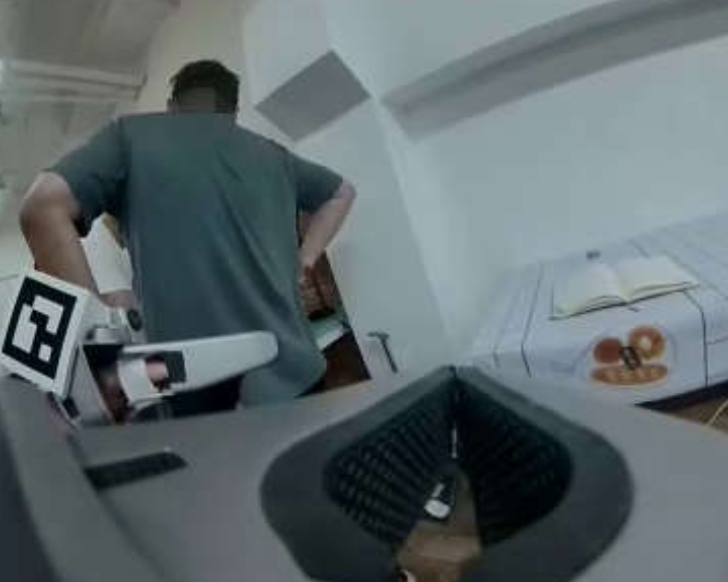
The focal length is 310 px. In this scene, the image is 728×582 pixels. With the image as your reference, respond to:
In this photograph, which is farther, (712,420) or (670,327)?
(712,420)

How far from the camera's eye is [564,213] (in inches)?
30.32

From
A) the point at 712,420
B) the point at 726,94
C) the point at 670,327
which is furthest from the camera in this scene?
the point at 712,420

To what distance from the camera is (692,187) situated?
1.680 feet

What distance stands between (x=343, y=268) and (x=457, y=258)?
1.294 ft

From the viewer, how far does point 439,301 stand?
0.924 meters

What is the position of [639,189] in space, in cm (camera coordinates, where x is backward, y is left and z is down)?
(-61.1, -78.8, -26.1)

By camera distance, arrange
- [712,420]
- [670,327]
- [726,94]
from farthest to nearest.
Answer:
[712,420]
[726,94]
[670,327]

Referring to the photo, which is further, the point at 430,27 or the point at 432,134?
the point at 432,134

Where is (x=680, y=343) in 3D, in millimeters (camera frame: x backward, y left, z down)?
(-283, -414, 104)

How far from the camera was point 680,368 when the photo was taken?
29.2 centimetres

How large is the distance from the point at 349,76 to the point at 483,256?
2.387 ft

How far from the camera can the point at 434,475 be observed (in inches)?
4.03

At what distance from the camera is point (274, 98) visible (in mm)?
928

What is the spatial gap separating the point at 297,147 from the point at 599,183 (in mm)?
1029

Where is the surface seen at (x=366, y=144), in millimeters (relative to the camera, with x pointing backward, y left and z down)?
(-875, 11, -438)

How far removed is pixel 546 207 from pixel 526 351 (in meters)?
0.600

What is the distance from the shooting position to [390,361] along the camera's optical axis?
1.103 m

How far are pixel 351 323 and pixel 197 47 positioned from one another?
169.7cm

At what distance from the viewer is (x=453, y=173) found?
0.927 meters

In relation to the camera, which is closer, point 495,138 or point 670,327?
point 670,327

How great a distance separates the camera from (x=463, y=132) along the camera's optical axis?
85.8 cm

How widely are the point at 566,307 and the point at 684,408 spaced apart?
0.979m
